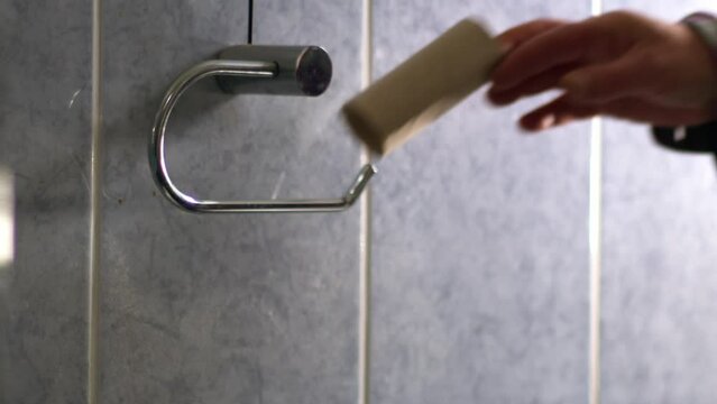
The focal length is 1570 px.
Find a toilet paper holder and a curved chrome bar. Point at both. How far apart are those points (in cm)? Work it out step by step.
Toilet paper holder: pixel (253, 81), depth ≈ 102.7 cm
Curved chrome bar: pixel (232, 204), depth ≈ 97.6 cm
Difference in the image plane ≈ 8.1 cm
Depth difference = 102.7 - 97.6 = 5.1 cm
Straight-line distance = sqrt(difference in the image plane^2 + depth difference^2) = sqrt(8.1^2 + 5.1^2) = 9.6 cm
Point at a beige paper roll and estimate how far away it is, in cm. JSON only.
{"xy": [423, 86], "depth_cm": 90.7}
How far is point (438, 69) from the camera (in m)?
0.913
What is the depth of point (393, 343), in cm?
112.4
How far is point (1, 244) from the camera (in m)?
0.988
